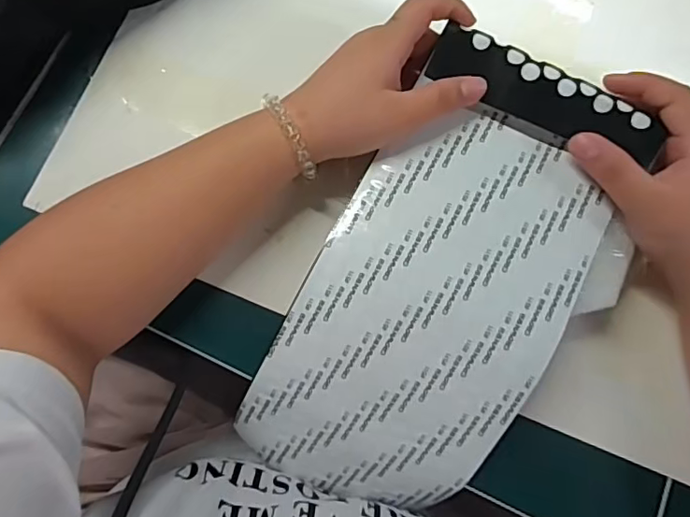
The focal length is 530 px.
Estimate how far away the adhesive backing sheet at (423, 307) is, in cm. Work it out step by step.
Endpoints: (517, 131), (331, 494)
Physical span ≈ 25.0 cm
Span in the image = sqrt((517 - 331)^2 + (494 - 131)^2) = 408 px
Distance from the camera = focal length * physical span / span in the image = 530 * 25.0 / 408 = 32.5 cm
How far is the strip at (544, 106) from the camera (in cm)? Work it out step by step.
Endpoints: (433, 45), (660, 159)
Physical span ≈ 14.7 cm
Span in the image = sqrt((660 - 433)^2 + (159 - 45)^2) = 254 px
Distance from the camera = focal length * physical span / span in the image = 530 * 14.7 / 254 = 30.7 cm
